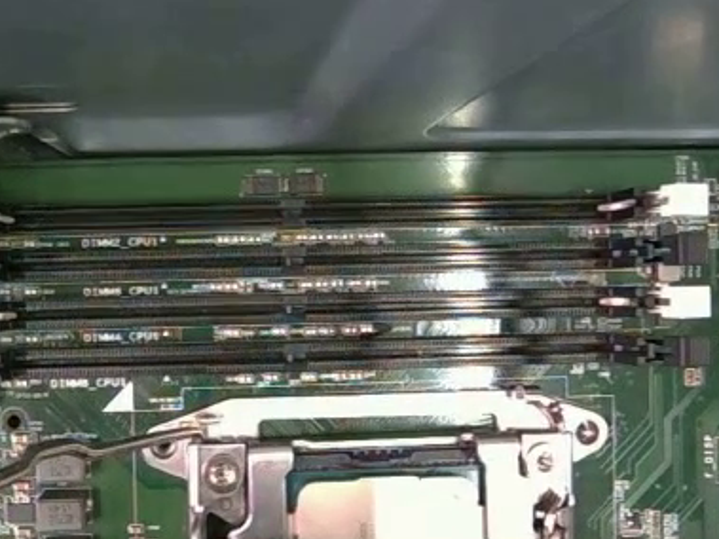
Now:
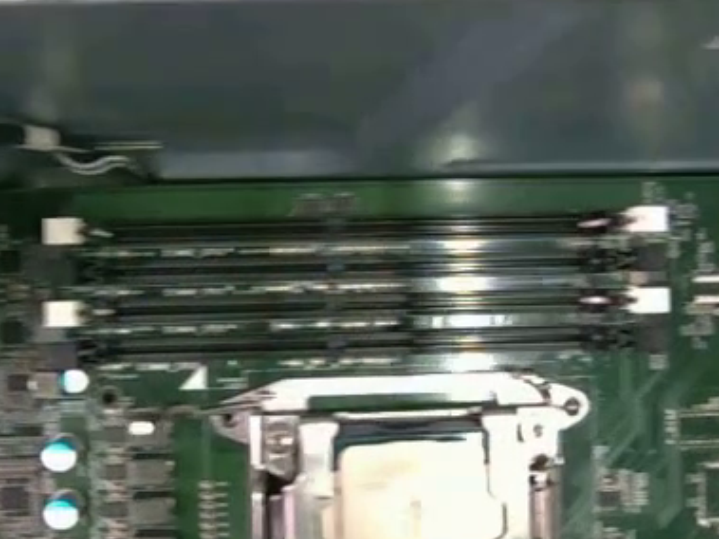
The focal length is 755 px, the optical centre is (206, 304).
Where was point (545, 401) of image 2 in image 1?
[555, 426]
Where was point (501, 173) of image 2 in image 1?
[502, 144]
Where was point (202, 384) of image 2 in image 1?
[129, 405]
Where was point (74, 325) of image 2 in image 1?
out of view
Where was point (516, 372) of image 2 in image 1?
[519, 391]
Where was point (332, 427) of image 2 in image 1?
[290, 459]
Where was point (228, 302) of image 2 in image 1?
[162, 304]
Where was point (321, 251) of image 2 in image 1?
[276, 241]
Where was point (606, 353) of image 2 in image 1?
[629, 367]
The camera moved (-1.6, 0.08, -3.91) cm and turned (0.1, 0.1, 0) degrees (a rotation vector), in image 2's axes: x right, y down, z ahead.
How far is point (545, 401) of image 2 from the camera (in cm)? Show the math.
In image 1: (555, 426)
Lens distortion: small
Corrected for the turn = (555, 426) rotated by (-0.1, -0.1, 0) degrees = (554, 427)
Parallax in y = 427 − 401 = 26 px
Pixels from centre = 427 − 304 = 123 px
Depth = (focal length × move down − pixels from centre × move ahead) / parallax = (755 × 0.08 − 123 × (-3.91)) / 26 = (60.4 − (-480.93)) / 26 = 541.33 / 26 = 20.8 cm
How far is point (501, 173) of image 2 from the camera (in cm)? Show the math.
In image 1: (502, 144)
Lens distortion: small
Corrected for the turn = (502, 144) rotated by (-0.1, -0.1, 0) degrees = (500, 145)
Parallax in y = 145 − 173 = -28 px
Pixels from centre = 145 − 304 = -159 px
Depth = (focal length × move down − pixels from centre × move ahead) / parallax = (755 × 0.08 − (-159) × (-3.91)) / (-28) = (60.4 − 621.69) / (-28) = -561.29 / (-28) = 20.0 cm
